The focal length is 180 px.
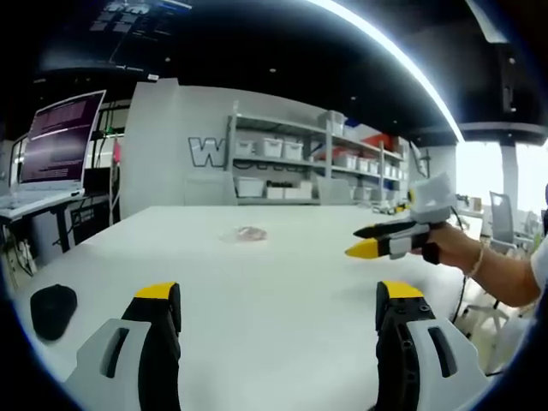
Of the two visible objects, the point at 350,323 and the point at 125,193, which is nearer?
the point at 350,323

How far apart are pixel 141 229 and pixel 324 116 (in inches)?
152.87

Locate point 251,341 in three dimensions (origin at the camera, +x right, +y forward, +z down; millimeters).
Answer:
(-26, 140, 132)

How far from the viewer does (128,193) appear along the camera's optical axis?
233.1 cm

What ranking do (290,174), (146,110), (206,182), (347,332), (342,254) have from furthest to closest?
(290,174) > (146,110) > (206,182) > (342,254) > (347,332)

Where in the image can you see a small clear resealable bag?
[245, 234]

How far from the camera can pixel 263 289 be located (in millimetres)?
243

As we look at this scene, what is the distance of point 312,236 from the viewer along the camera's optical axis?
555 mm

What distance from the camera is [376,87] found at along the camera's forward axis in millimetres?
2699

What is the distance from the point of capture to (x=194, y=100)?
8.850 feet

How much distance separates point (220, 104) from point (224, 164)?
47.58 inches

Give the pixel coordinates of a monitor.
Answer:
(61, 141)

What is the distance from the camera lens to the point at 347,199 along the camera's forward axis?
1.95 metres

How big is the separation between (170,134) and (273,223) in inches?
117.01

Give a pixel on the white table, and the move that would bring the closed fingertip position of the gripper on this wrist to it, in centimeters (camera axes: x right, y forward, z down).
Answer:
[283, 291], offset (1.1, 11.6, 7.3)

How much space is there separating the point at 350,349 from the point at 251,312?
12.0 cm

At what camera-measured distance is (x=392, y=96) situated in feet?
9.29

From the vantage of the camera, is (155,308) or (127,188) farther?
(127,188)

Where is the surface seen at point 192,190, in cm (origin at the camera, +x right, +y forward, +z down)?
(-78.0, 152.0, -14.0)

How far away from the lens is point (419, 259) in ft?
1.09
